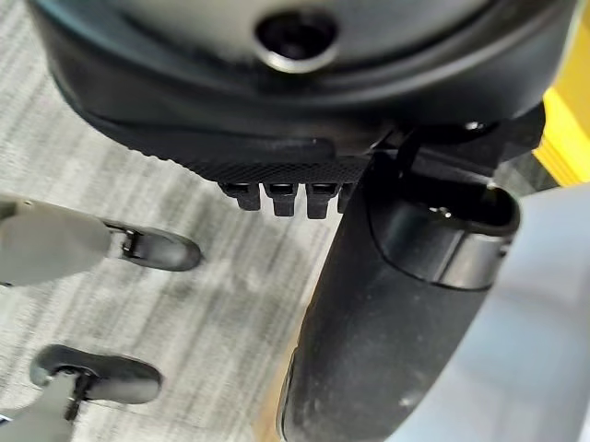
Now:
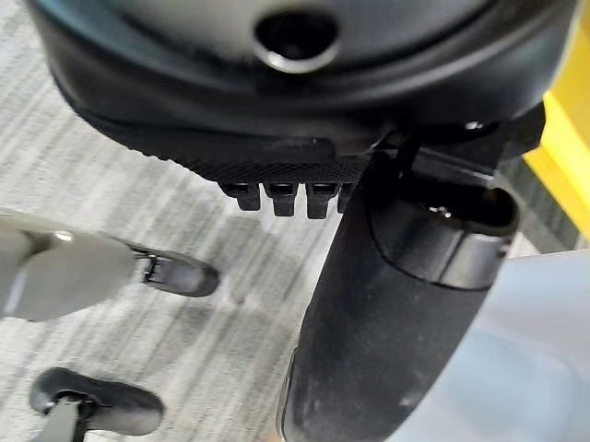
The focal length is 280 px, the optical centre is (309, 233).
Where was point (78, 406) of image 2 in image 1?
[76, 378]
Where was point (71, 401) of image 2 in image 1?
[68, 374]
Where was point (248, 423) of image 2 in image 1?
[245, 387]
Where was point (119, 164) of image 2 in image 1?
[86, 142]
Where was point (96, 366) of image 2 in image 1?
[90, 341]
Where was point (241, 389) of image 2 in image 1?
[234, 357]
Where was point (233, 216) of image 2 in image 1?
[209, 190]
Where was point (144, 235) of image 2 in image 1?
[121, 212]
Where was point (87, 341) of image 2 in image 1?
[78, 319]
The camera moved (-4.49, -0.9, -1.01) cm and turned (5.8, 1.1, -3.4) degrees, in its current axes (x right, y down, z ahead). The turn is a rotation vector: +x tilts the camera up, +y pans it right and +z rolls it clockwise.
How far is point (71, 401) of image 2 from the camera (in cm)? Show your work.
Match in image 1: (68, 374)
Lens distortion: small
With the camera's turn undone = (68, 374) rotated by (-5.8, -1.1, 3.4) degrees = (35, 398)
Parallax in x = 35 - 71 = -36 px
Pixels from centre = 35 - 309 = -274 px
Depth = (focal length * move right - pixels from centre * move ahead) / parallax = (280 * (-4.49) - (-274) * (-1.01)) / (-36) = (-1257.2 - 276.74) / (-36) = -1533.94 / (-36) = 42.6 cm
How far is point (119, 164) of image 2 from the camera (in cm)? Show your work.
Match in image 1: (86, 142)
Lens distortion: small
With the camera's turn undone = (86, 142) rotated by (-5.8, -1.1, 3.4) degrees = (89, 158)
Parallax in x = 89 - 119 = -30 px
Pixels from centre = 89 - 309 = -220 px
Depth = (focal length * move right - pixels from centre * move ahead) / parallax = (280 * (-4.49) - (-220) * (-1.01)) / (-30) = (-1257.2 - 222.2) / (-30) = -1479.4 / (-30) = 49.3 cm
